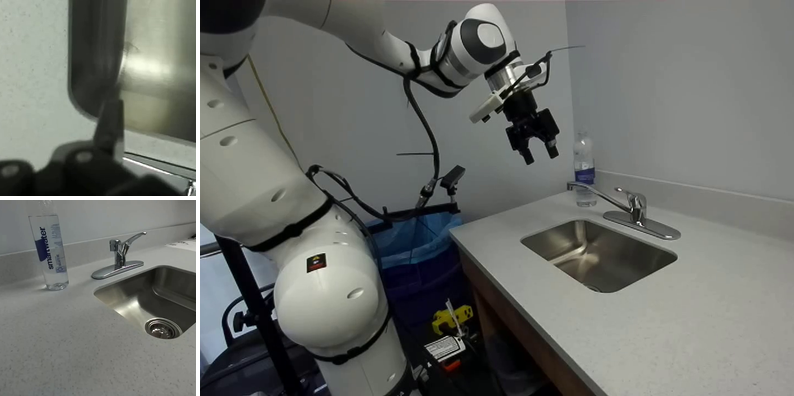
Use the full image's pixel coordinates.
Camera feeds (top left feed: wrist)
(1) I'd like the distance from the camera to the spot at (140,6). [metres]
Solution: That's 0.614 metres.
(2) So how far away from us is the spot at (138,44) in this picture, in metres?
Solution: 0.649 metres.
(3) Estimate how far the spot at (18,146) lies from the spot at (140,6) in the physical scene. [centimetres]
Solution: Roughly 26.7 centimetres.
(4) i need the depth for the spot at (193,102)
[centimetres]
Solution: Close to 63.8 centimetres.
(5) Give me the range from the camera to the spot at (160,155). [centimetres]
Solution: Estimated at 55.4 centimetres.
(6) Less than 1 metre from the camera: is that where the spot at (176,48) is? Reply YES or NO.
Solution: YES
